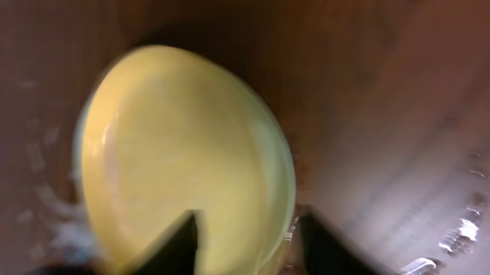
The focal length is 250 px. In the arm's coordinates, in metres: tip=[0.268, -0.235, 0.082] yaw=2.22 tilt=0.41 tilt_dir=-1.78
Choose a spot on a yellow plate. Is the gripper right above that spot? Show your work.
Yellow plate: pixel (169, 145)
Going straight down, the gripper lands at: (276, 170)
Gap right in the picture ≈ -0.086 m
Gap up in the picture ≈ 0.014 m
Picture right, in the arm's axes = (cos(yaw), sin(yaw)) = (cos(2.22), sin(2.22)) = (-0.605, 0.797)
Picture up, in the arm's axes = (-sin(yaw), cos(yaw)) = (-0.797, -0.605)
Move = gap right × picture right + gap up × picture up = -0.086 × (-0.605, 0.797) + 0.014 × (-0.797, -0.605) = (0.041, -0.077) m
New position = tip + move = (0.268, -0.235) + (0.041, -0.077) = (0.309, -0.312) m
Length of the move = √(0.041² + (-0.077)²) = 0.087 m
Lined up (within 0.02 m)? 0.087 ≥ 0.02, so no
